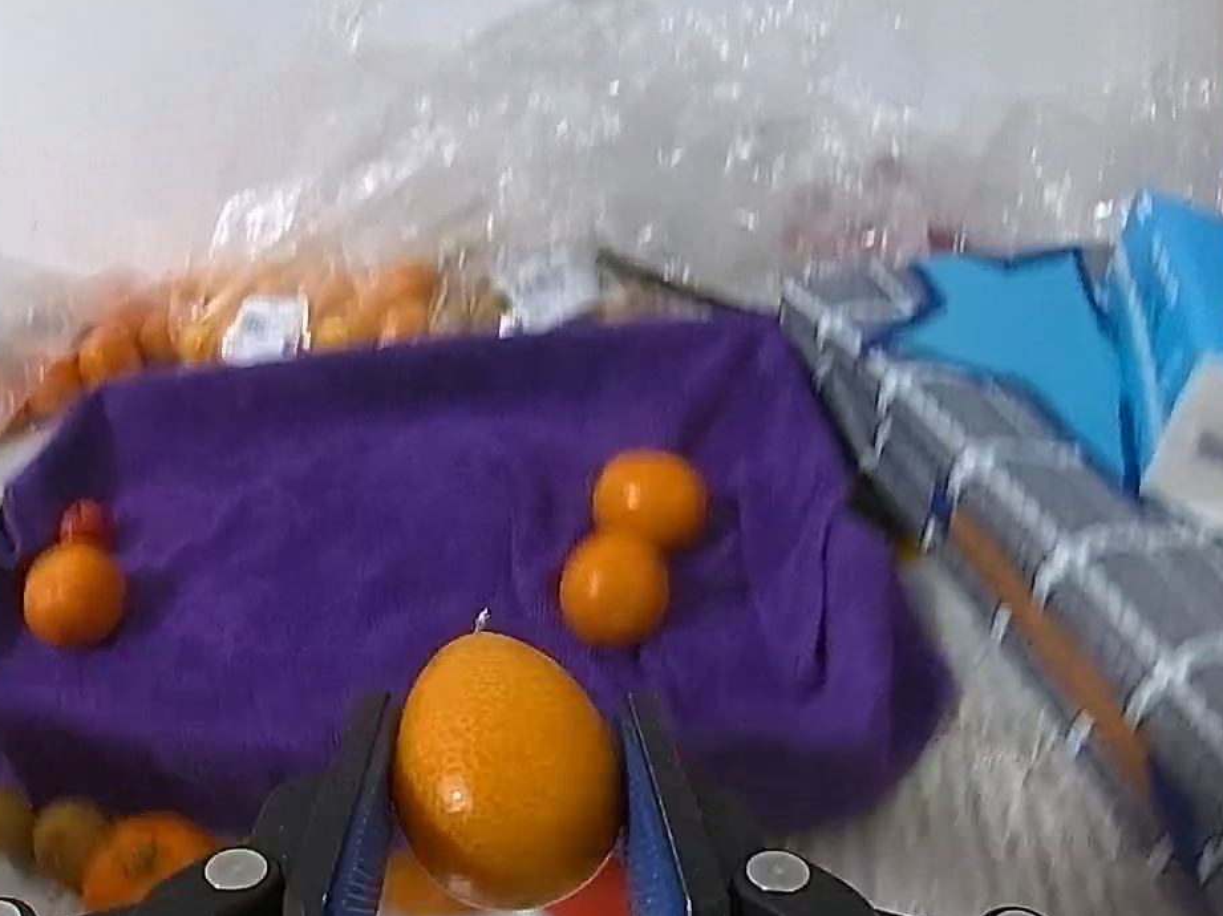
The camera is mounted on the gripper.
Query: If the photo were rotated 180 degrees, which side of the blue tissue pack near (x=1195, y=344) would the oval orange fruit near (x=502, y=781) be on, right or left? Return JSON.
Result: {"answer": "right"}
Query: If you widened the canvas to add room next to the blue tissue pack on the side away from the oval orange fruit near (x=502, y=781), which edge would you extend, right or left? Return JSON.
Result: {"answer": "right"}
Query: Scanning the photo from top to bottom, which of the oval orange fruit near (x=502, y=781) or the blue tissue pack would you reach last? Return JSON.
Result: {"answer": "the oval orange fruit"}
